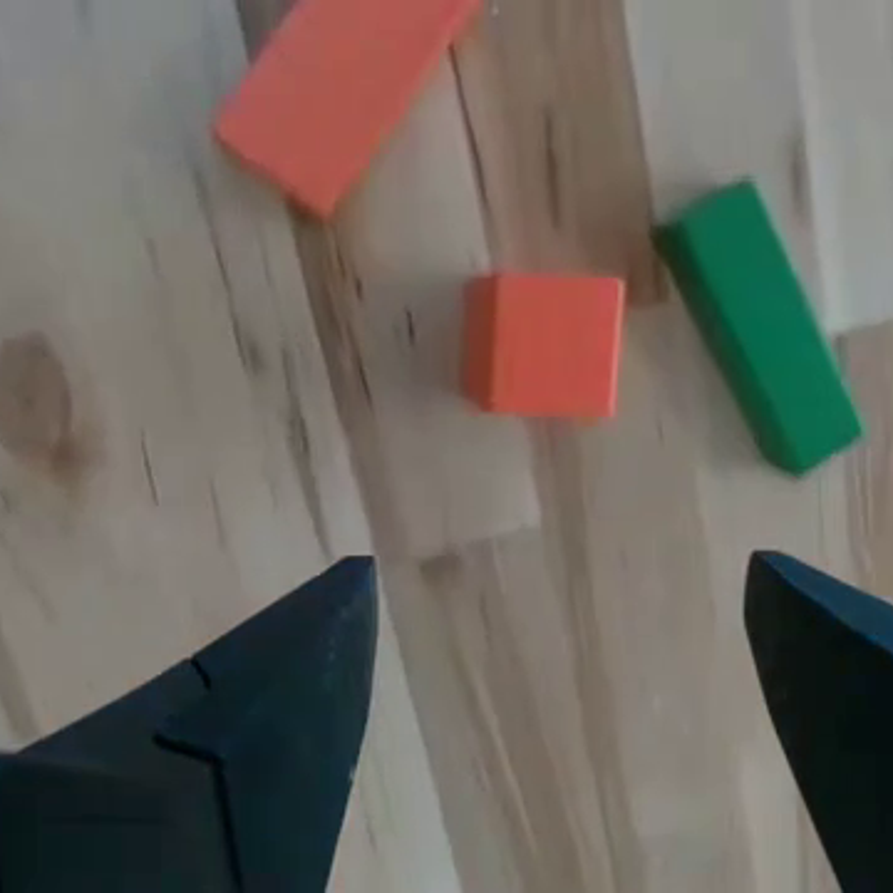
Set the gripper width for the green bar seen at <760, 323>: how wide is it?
The green bar seen at <760, 323>: about 2.7cm.
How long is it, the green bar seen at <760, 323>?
7.7cm, roughly.
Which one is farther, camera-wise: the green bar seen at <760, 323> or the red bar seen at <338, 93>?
The green bar.
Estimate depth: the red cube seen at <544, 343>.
The depth is 17.4cm.
